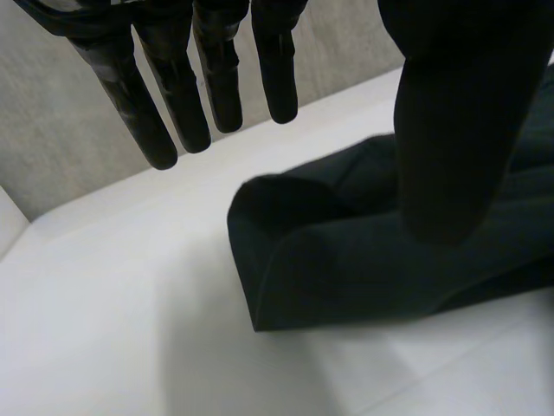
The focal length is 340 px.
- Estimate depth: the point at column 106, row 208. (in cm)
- 48.6 cm
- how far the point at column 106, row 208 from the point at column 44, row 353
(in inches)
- 10.8 in
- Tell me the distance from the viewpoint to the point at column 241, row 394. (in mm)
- 167 mm
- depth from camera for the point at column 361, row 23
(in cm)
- 62.7 cm
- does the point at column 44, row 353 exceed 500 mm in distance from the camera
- no
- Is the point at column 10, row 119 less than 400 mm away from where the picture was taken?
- no
